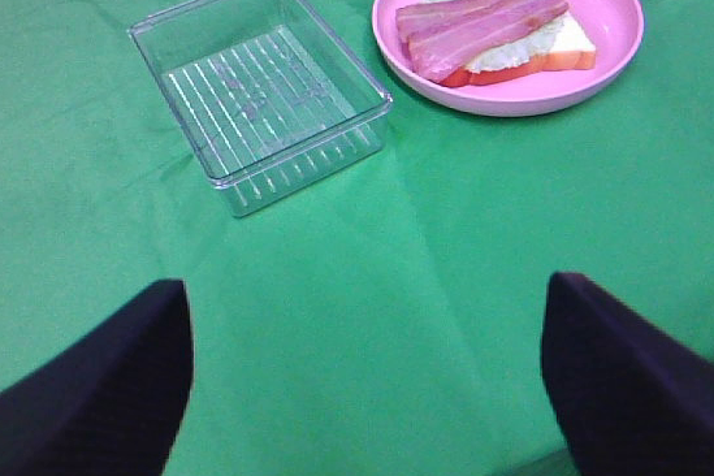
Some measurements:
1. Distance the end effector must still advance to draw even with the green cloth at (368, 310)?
About 0.23 meters, forward only.
